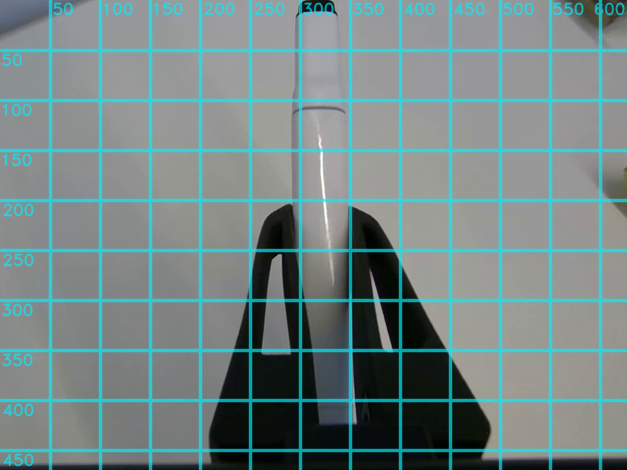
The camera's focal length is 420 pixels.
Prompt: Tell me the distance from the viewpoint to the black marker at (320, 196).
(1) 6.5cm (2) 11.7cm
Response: 2

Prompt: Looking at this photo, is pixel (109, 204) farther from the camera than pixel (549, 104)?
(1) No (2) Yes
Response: 1

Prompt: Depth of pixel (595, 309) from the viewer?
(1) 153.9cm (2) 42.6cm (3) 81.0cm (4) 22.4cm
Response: 4

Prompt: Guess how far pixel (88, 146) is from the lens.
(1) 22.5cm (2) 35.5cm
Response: 1

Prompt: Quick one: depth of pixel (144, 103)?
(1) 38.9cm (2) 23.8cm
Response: 2

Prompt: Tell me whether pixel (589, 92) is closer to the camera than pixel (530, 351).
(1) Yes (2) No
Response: 2

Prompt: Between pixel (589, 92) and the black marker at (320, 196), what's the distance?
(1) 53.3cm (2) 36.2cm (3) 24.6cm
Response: 3

